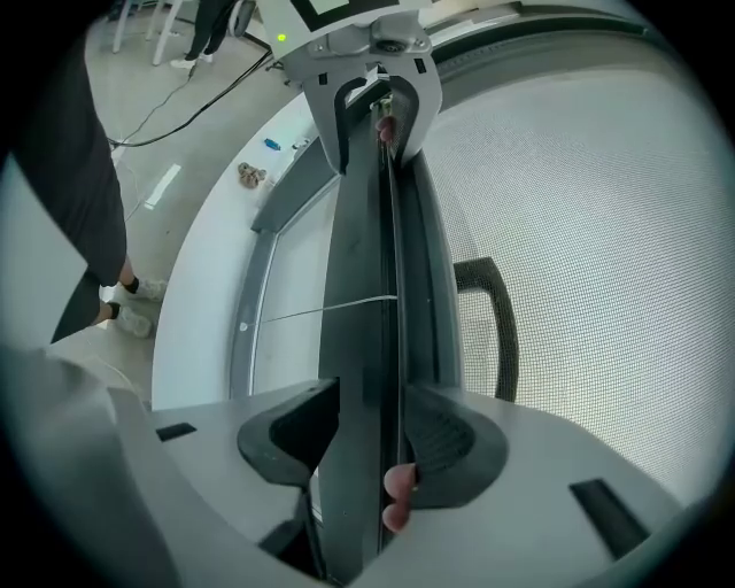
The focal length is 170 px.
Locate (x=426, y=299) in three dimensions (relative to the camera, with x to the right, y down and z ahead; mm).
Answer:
(38, 3, 115)

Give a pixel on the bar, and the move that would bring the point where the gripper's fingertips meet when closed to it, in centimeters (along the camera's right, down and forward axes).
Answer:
(369, 231), offset (0.5, -10.7, 3.5)

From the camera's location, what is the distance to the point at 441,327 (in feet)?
0.349

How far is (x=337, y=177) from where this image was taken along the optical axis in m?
0.454

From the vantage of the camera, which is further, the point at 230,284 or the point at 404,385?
the point at 230,284

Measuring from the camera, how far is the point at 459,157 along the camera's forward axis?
19.0cm

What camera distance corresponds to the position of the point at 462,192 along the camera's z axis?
0.575ft

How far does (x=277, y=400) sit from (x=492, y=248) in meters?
0.198

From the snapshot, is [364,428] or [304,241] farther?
[304,241]

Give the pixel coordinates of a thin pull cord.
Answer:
[322,308]

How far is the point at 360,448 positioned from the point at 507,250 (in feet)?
0.683

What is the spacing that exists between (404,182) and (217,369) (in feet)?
2.609

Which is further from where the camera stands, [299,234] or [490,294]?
[299,234]

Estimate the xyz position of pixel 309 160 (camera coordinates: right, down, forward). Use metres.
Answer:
(-0.173, -0.380, 0.399)

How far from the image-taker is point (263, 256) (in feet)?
2.090

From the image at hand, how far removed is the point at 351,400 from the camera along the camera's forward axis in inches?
4.69

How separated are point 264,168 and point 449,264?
1.023m

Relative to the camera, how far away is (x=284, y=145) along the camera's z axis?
0.732m

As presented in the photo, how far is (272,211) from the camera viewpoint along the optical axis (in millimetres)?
564
